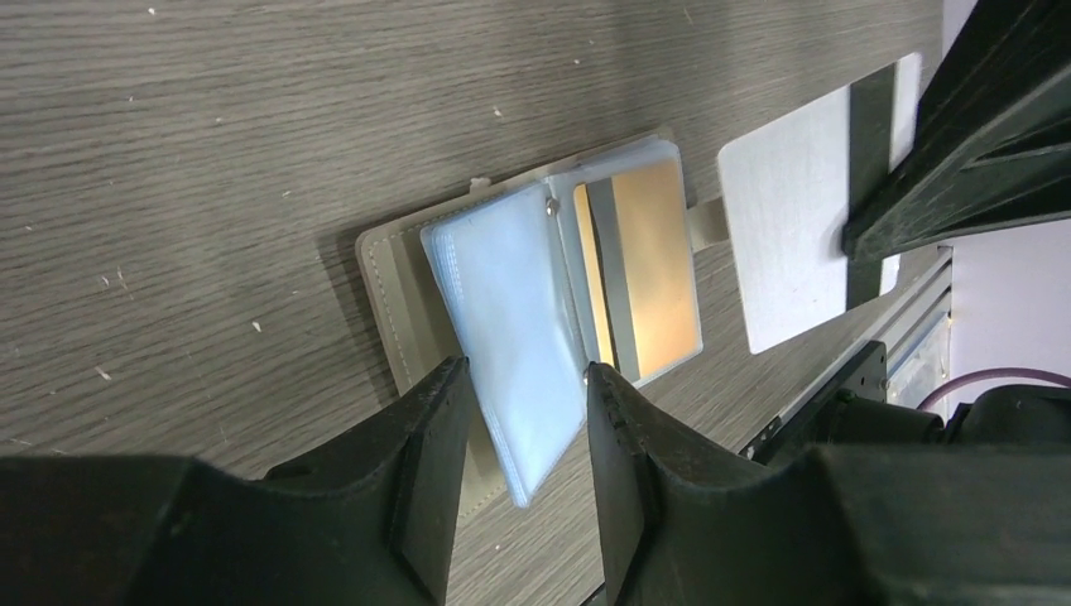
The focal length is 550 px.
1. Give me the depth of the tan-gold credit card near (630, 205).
About 21.1 centimetres
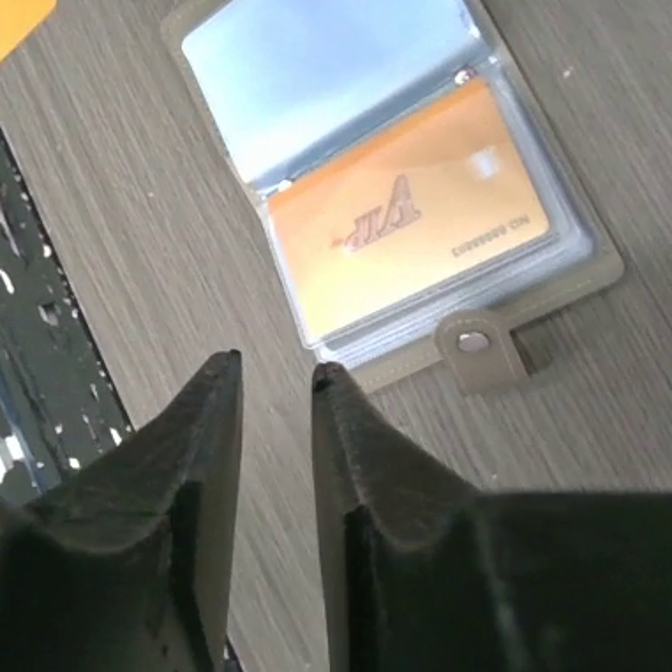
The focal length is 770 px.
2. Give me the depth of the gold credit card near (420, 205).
About 24.0 centimetres
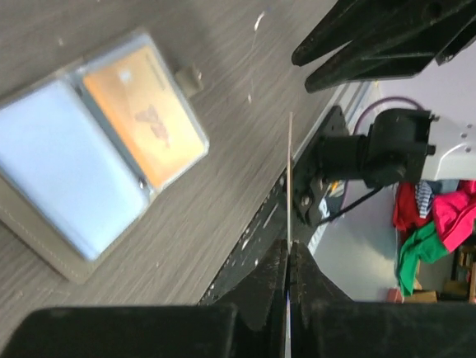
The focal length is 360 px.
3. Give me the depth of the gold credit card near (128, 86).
About 23.7 centimetres
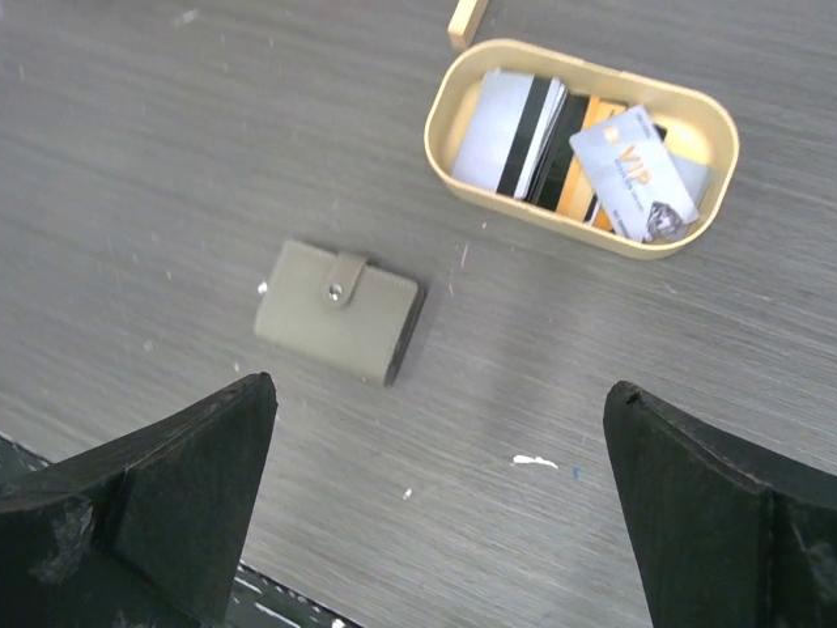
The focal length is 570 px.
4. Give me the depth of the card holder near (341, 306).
About 38.8 centimetres
